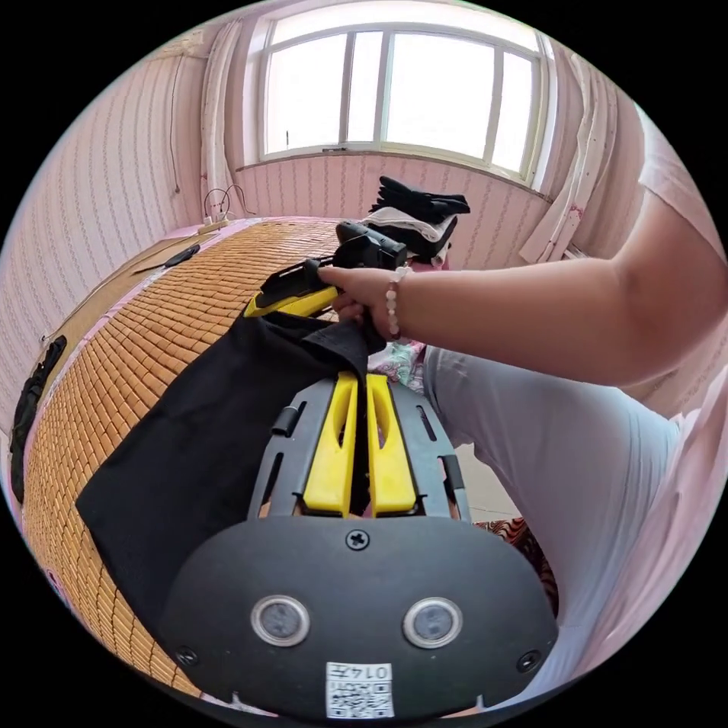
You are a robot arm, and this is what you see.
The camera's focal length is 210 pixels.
Which sits in front relative to the camera, pixel (395, 216) or pixel (314, 238)? Comparing pixel (395, 216) with pixel (314, 238), the nearer to the camera is pixel (395, 216).
Which sits in front relative to the camera, pixel (299, 463) or pixel (457, 258)? Checking pixel (299, 463) against pixel (457, 258), the one with less depth is pixel (299, 463).
Which one is less deep in the scene, pixel (532, 457) or pixel (262, 212)? The nearer to the camera, of pixel (532, 457) and pixel (262, 212), is pixel (532, 457).
